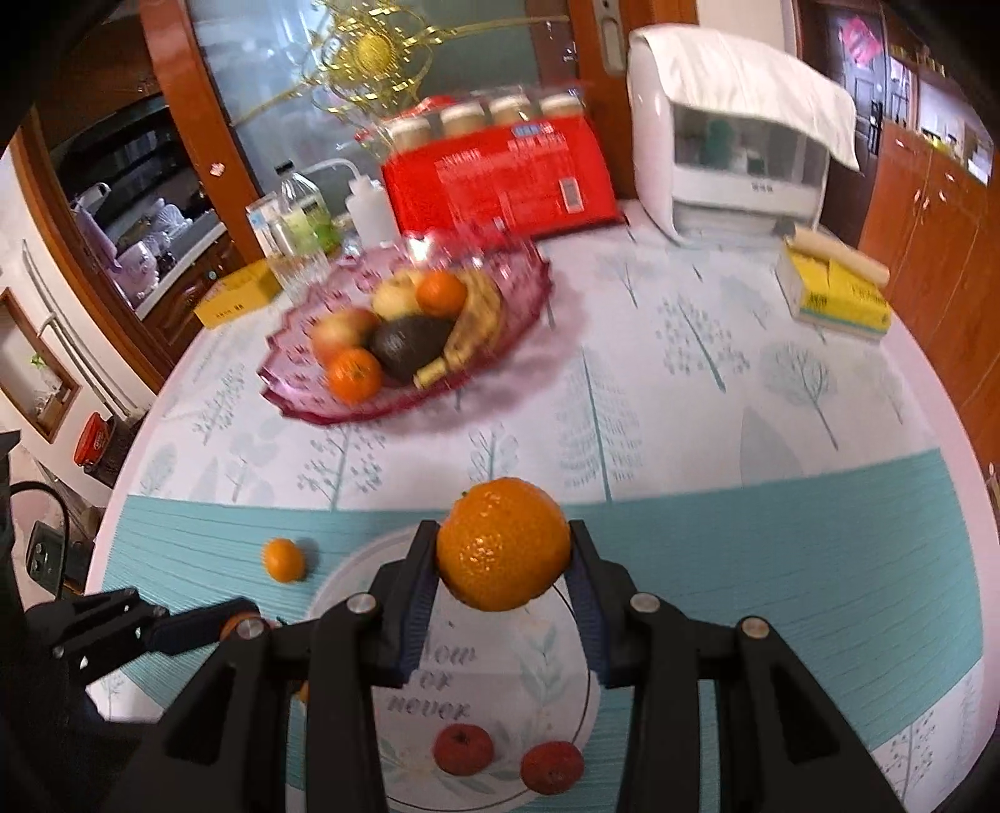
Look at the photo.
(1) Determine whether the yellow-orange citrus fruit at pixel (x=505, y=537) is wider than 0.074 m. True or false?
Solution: false
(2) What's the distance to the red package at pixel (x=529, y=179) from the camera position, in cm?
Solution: 39.2
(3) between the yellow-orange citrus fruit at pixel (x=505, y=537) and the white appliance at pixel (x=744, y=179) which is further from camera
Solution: white appliance
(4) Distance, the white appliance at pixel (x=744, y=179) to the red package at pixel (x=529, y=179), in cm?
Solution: 26.3
